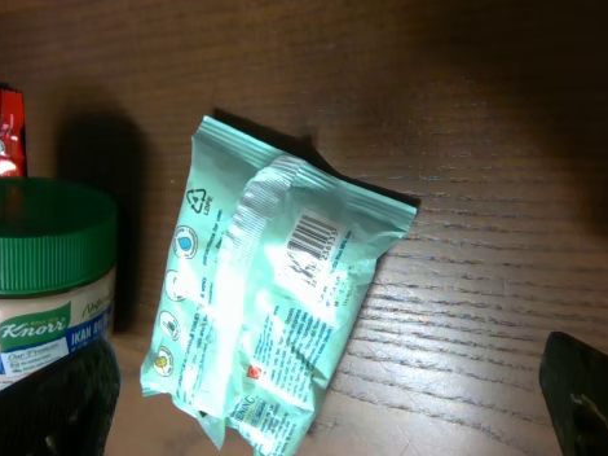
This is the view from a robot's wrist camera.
If the picture were reflected across its vertical centre line, is the green-lidded Knorr jar then to the right or left of the mint-green packet at (283, 235)? -> right
Which way, left or right, would I slide the gripper in a photo edit to move it toward the green-lidded Knorr jar? -> left
